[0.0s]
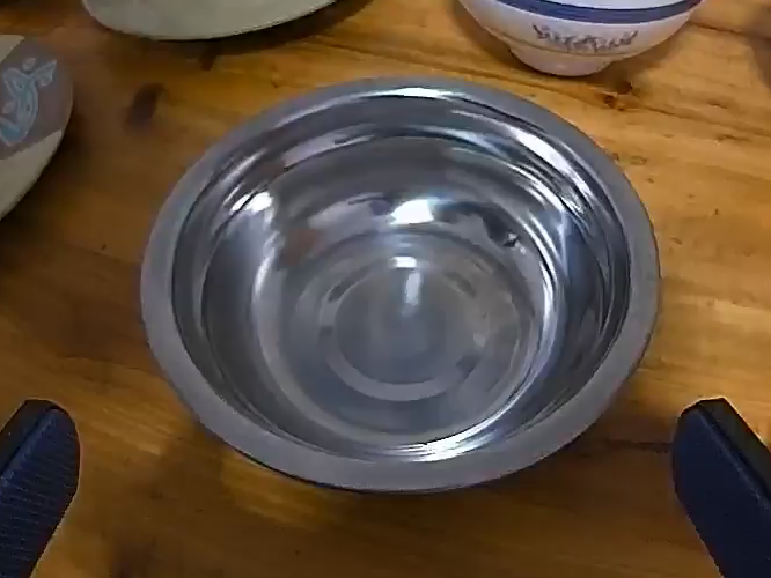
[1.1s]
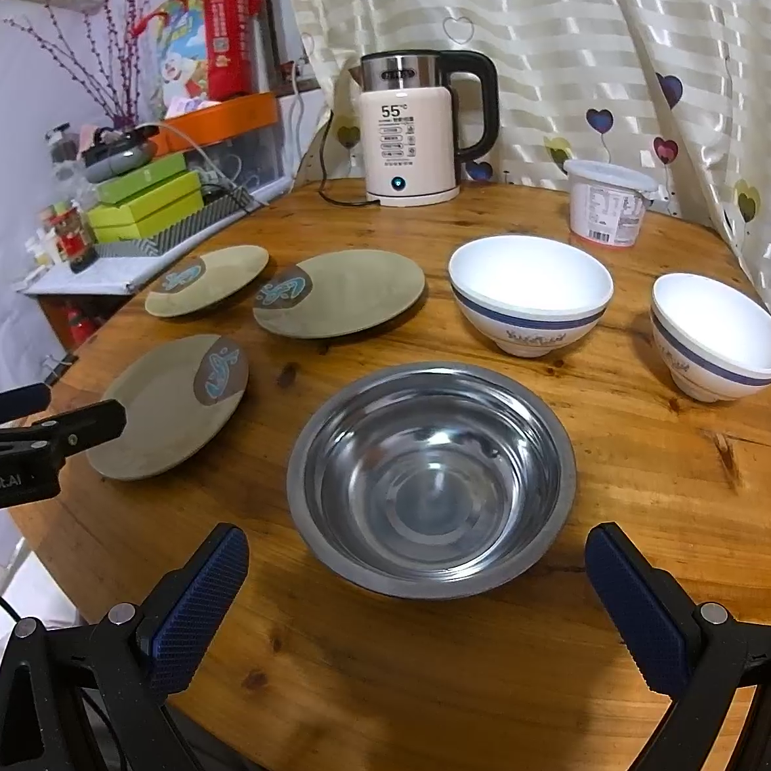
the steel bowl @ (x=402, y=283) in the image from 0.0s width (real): 5 inches
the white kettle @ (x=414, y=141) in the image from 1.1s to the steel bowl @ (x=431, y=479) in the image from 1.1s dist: 19 inches
